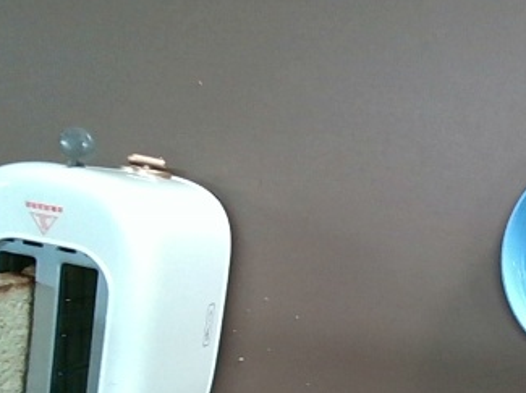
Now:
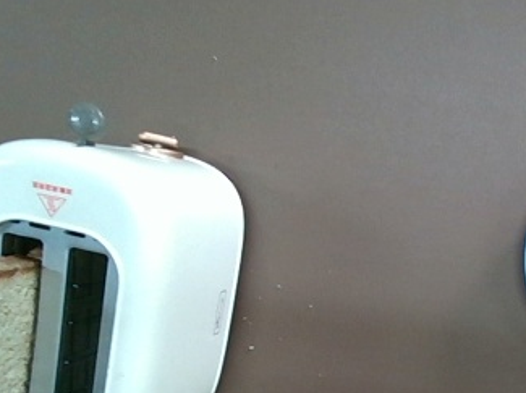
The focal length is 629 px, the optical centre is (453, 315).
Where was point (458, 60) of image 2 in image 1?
[431, 77]
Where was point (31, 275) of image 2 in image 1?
[25, 290]
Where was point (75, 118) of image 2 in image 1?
[65, 142]
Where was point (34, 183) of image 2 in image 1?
[27, 203]
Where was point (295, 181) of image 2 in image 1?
[279, 197]
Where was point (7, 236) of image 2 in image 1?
[2, 254]
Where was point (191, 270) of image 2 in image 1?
[179, 283]
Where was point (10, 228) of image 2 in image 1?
[5, 246]
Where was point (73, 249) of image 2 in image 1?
[65, 265]
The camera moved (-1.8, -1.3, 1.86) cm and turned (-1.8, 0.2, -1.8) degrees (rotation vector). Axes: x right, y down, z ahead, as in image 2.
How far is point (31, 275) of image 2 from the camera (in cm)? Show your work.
In image 1: (25, 290)
Lens distortion: too large to triangulate
Depth by eye: about 39.0 cm
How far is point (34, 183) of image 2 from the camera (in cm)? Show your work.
In image 1: (27, 203)
Lens distortion: too large to triangulate
Depth by eye: about 37.8 cm
